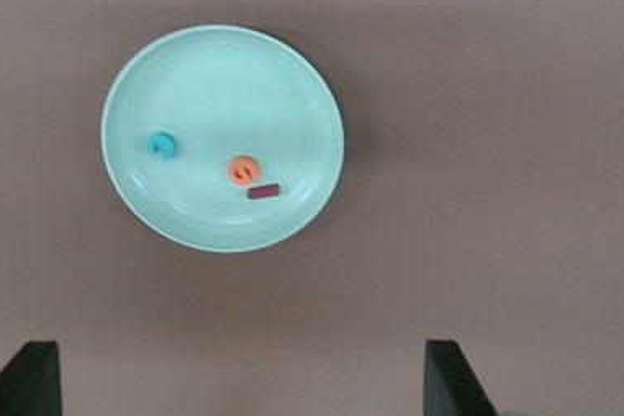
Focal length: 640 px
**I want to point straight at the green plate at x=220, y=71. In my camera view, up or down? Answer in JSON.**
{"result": "up"}

